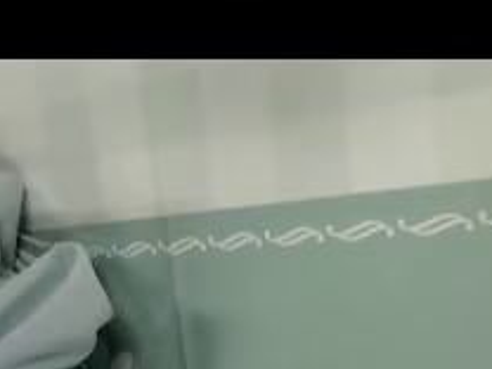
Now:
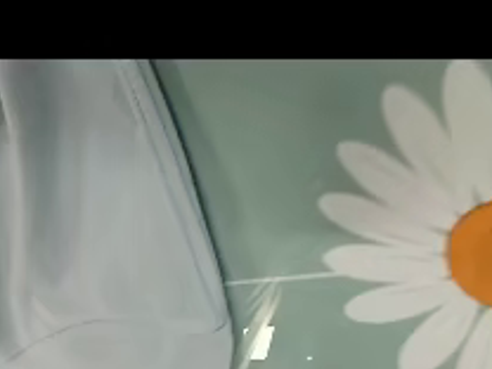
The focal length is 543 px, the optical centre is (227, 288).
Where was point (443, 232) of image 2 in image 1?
out of view
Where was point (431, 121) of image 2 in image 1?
out of view
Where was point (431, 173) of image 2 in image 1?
out of view
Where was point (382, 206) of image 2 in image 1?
out of view
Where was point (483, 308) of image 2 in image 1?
out of view
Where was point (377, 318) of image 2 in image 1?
out of view
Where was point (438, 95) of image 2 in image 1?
out of view
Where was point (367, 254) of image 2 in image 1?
out of view
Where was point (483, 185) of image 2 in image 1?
out of view
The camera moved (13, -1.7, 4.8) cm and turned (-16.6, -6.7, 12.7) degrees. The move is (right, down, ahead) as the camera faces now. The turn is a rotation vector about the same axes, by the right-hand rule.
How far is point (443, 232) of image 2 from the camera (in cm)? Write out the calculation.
In image 1: out of view, so can't triangulate
Estimated depth ≈ 17.0 cm
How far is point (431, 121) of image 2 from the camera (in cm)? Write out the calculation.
In image 1: out of view, so can't triangulate
Estimated depth ≈ 15.8 cm
